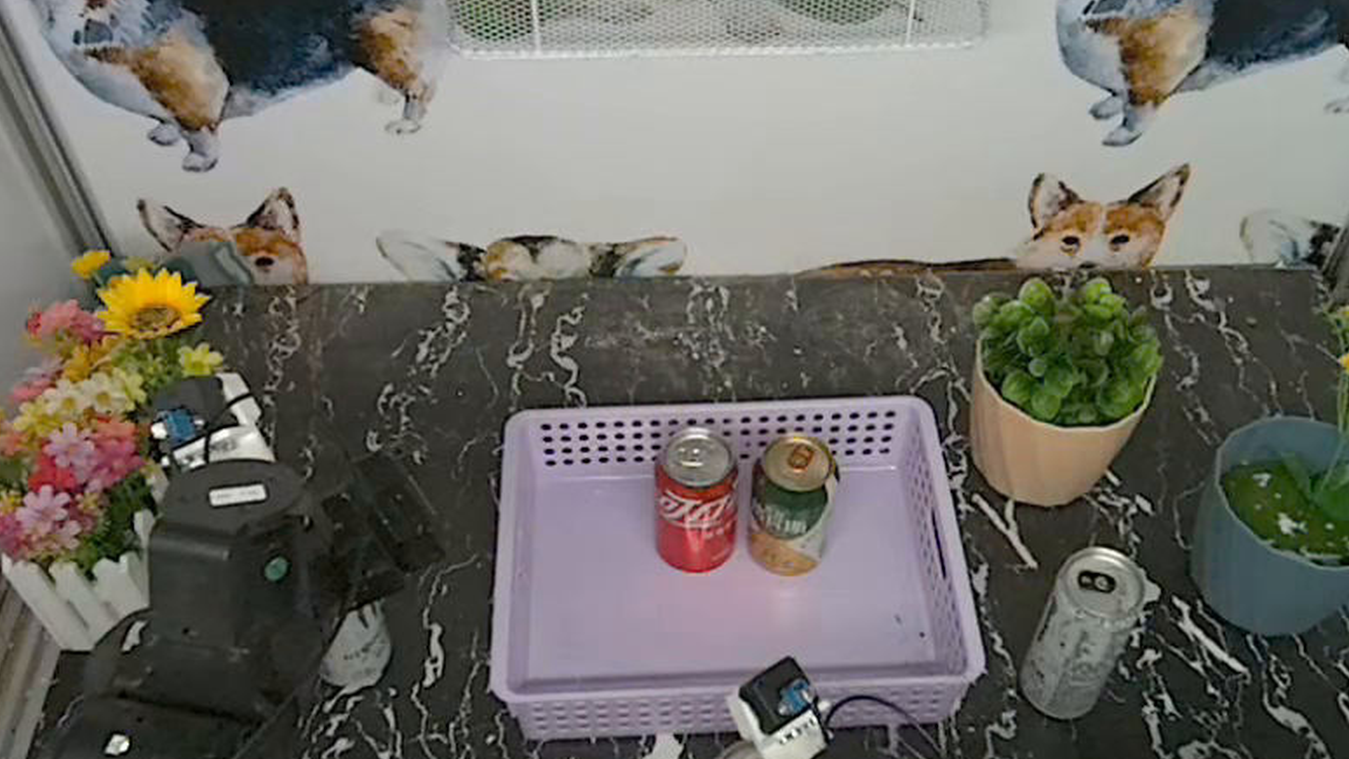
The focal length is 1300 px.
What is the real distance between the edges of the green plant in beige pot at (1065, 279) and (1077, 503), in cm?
18.2
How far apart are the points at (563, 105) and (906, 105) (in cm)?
29.8
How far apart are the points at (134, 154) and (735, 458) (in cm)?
61.1
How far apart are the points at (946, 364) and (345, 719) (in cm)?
59.9
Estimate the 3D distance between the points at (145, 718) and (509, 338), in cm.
70.0
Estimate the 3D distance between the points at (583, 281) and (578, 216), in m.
0.068
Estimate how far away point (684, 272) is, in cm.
126.4
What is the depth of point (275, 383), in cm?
117.3
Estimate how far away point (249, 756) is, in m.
0.528
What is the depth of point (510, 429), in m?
1.030
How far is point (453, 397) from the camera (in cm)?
116.0
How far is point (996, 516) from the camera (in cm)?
106.9
